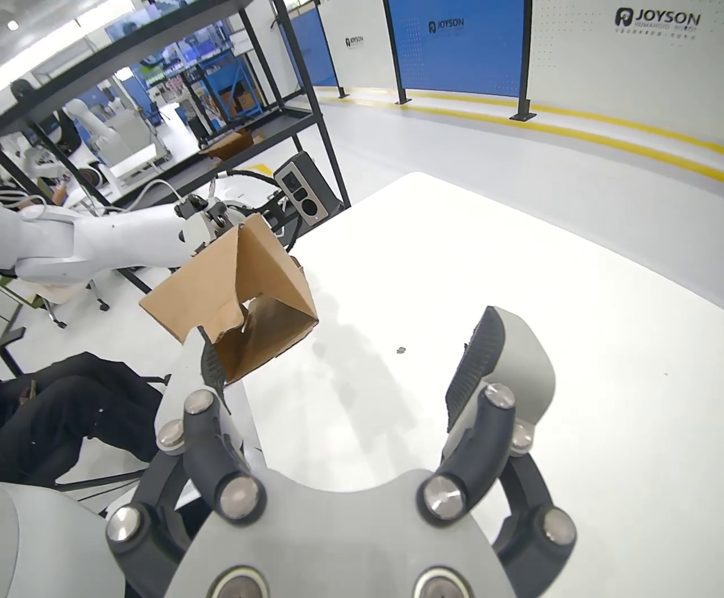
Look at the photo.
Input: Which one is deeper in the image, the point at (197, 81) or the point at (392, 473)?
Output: The point at (197, 81), it's more distant.
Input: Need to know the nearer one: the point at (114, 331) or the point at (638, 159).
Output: The point at (638, 159) is in front.
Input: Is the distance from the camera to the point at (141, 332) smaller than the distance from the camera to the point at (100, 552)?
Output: No
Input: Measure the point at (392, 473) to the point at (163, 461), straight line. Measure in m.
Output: ~0.30 m
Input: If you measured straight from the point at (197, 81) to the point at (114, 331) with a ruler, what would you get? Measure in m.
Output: 3.12 m or so.
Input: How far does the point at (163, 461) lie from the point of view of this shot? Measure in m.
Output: 0.08 m or so.
